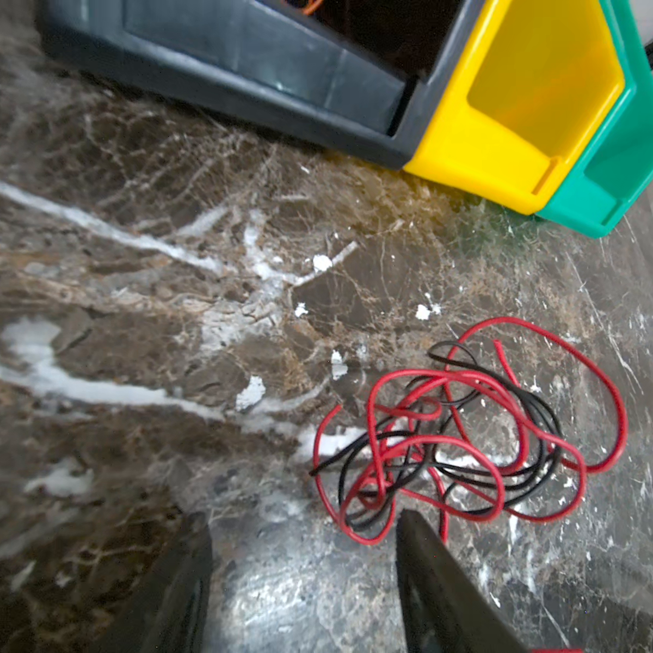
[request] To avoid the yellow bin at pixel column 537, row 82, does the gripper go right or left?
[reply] left
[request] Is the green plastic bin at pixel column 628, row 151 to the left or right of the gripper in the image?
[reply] right
